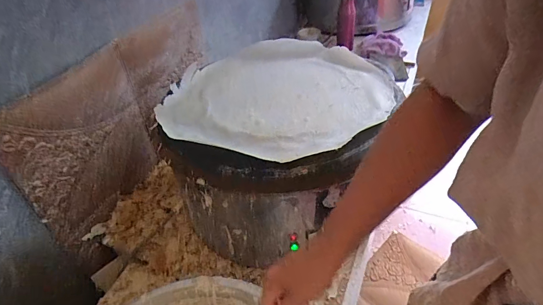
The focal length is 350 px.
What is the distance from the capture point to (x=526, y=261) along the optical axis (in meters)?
0.292

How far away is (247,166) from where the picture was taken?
1.990 ft

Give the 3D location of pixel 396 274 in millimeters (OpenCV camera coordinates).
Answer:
(482, 472, 1357)

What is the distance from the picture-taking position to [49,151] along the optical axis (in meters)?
0.709

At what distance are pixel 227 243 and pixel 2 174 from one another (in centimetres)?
44.1

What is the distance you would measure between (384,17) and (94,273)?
144.3 centimetres

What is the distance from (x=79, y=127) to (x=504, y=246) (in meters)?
0.773

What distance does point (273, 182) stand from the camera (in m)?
0.586

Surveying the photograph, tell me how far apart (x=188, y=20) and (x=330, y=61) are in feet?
1.410

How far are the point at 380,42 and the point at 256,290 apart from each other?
117.0 centimetres

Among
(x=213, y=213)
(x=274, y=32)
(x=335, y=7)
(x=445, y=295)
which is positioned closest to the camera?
(x=445, y=295)

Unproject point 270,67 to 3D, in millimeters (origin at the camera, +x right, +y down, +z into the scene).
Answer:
(-3, -202, 833)

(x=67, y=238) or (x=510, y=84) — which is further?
(x=67, y=238)

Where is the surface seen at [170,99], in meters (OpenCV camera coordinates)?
(-0.227, -0.119, 0.788)

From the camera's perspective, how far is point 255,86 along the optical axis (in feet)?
2.543

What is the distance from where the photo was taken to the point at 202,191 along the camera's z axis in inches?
26.49

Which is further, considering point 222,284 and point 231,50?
point 231,50

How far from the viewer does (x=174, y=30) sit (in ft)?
3.105

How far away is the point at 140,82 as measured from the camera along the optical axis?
892 mm

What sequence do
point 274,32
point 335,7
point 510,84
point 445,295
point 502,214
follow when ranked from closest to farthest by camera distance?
1. point 510,84
2. point 502,214
3. point 445,295
4. point 335,7
5. point 274,32

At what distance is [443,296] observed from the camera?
0.461 m

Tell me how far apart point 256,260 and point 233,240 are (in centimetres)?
6.8

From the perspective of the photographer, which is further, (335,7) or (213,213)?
(335,7)
